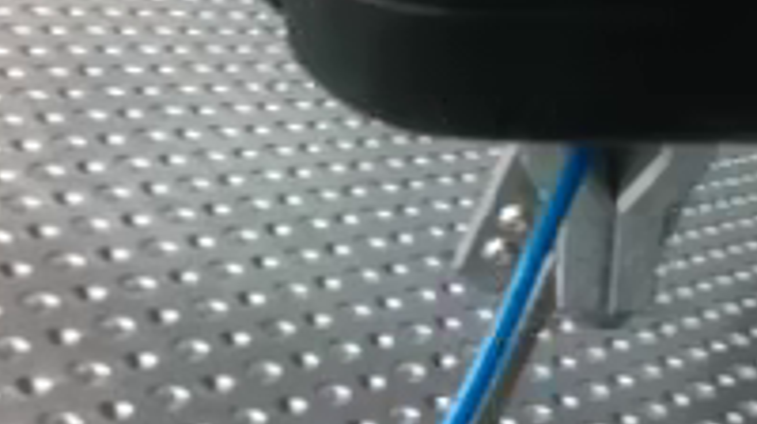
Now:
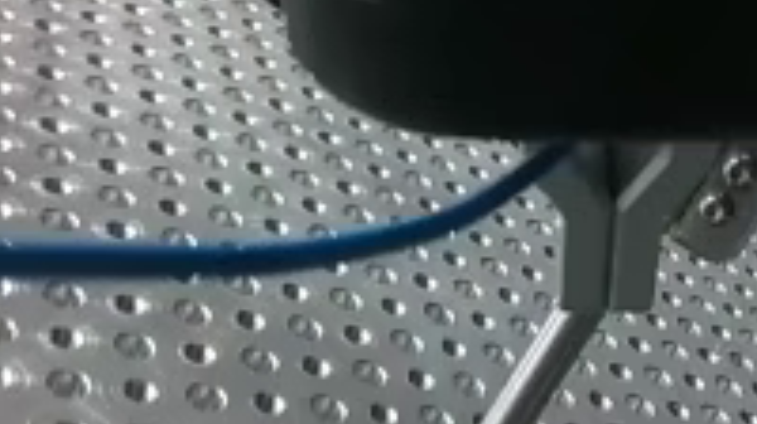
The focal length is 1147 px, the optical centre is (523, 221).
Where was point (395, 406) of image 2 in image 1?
out of view
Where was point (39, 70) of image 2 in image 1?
out of view
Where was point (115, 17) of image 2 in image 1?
out of view
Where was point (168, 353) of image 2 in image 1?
out of view
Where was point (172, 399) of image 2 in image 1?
out of view
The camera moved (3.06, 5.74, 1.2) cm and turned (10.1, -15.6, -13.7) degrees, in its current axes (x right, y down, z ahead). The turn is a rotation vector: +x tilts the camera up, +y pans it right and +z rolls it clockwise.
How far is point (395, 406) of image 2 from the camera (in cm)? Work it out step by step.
In image 1: out of view, so can't triangulate
Estimated depth ≈ 27.5 cm
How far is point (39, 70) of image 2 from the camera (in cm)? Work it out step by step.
In image 1: out of view, so can't triangulate
Estimated depth ≈ 33.0 cm
